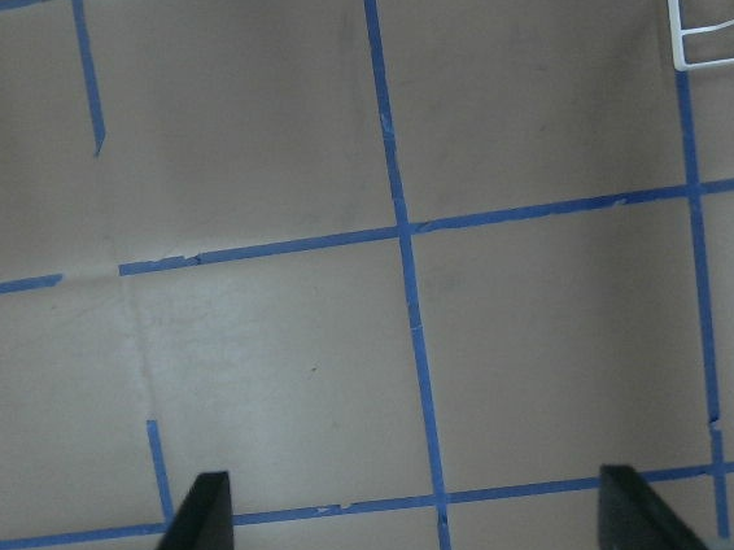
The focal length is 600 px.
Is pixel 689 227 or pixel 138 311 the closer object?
pixel 689 227

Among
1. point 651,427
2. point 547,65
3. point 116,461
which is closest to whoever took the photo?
point 547,65

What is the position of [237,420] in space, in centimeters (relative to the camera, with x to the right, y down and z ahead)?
(-11.5, 13.0, 54.1)

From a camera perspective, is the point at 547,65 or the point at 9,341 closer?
the point at 547,65

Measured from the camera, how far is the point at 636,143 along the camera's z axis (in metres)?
0.491

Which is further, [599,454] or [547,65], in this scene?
[599,454]

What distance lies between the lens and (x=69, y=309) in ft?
1.763

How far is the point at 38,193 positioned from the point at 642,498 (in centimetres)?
54.1

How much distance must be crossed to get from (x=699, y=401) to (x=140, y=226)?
0.503 meters

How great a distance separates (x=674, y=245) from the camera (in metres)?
0.499

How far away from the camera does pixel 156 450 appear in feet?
1.802

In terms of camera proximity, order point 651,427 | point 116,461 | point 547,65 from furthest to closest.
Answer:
point 116,461 > point 651,427 > point 547,65

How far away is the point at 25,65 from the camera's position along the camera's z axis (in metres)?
0.513

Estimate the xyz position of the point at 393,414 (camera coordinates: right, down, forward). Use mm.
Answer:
(23, 122, 532)

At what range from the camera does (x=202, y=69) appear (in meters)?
0.505

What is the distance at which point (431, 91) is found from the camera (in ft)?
1.627

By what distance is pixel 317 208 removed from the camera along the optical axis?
1.684 feet

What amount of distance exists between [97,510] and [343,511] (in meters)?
0.228

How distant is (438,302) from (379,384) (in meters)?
0.089

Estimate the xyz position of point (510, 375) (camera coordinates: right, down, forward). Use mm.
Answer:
(123, 86, 521)

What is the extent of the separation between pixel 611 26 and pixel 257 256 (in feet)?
1.136

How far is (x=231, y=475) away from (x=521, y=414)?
26.5cm

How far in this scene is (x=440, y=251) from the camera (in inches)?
20.14
